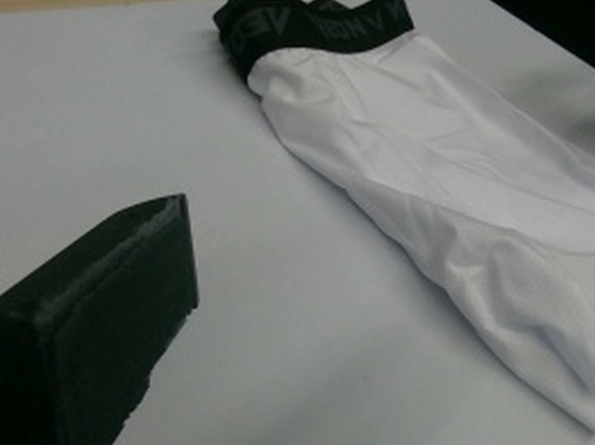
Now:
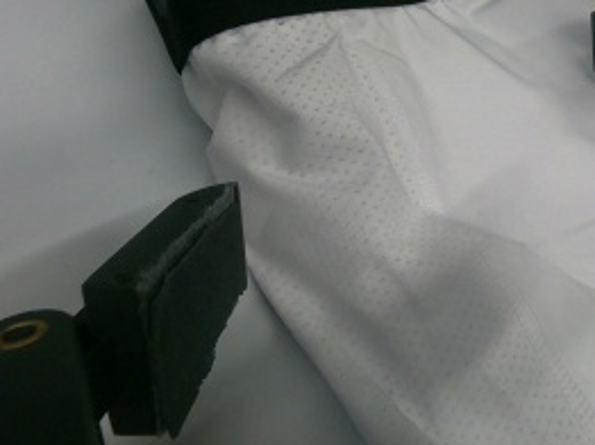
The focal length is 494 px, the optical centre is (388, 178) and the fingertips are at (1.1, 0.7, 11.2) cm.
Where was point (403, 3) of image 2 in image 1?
[340, 51]
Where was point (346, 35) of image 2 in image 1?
[316, 57]
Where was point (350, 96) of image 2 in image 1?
[320, 75]
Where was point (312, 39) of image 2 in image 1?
[302, 55]
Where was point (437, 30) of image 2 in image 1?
[359, 64]
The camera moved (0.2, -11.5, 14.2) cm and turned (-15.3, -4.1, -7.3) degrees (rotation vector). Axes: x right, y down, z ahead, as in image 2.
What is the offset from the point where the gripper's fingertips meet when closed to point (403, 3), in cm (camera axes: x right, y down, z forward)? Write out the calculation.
Match in image 1: (340, 51)
Lens distortion: small
Without the rotation = (340, 51) rotated by (15.3, 4.1, 7.3) degrees = (400, -106)
Parallax in y = -106 - 3 = -109 px
Pixels from centre = -106 - 178 = -284 px
Depth = (focal length × move down - pixels from centre × move ahead) / parallax = (494 × (-11.5) - (-284) × 14.2) / (-109) = (-5681 - (-4032.8)) / (-109) = -1648.2 / (-109) = 15.1 cm
Right of the camera = (x - centre x) × depth / focal length = (403 - 388) × 15.1 / 494 = 0.5 cm
Down from the camera = (y - centre y) × depth / focal length = (3 - 178) × 15.1 / 494 = -5.3 cm
Offset = (right, down, depth) - fingertips = (0.5, -5.3, 15.1) - (1.1, 0.7, 11.2) = (-0.6, -6.0, 3.9) cm
Between the fingers? no
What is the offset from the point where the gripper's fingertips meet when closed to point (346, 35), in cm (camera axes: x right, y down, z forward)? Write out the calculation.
Match in image 1: (316, 57)
Lens distortion: small
Without the rotation = (316, 57) rotated by (15.3, 4.1, 7.3) degrees = (372, -102)
Parallax in y = -102 - 35 = -137 px
Pixels from centre = -102 - 178 = -280 px
Depth = (focal length × move down - pixels from centre × move ahead) / parallax = (494 × (-11.5) - (-280) × 14.2) / (-137) = (-5681 - (-3976)) / (-137) = -1705 / (-137) = 12.4 cm
Right of the camera = (x - centre x) × depth / focal length = (346 - 388) × 12.4 / 494 = -1.1 cm
Down from the camera = (y - centre y) × depth / focal length = (35 - 178) × 12.4 / 494 = -3.6 cm
Offset = (right, down, depth) - fingertips = (-1.1, -3.6, 12.4) - (1.1, 0.7, 11.2) = (-2.2, -4.3, 1.2) cm
Between the fingers? no
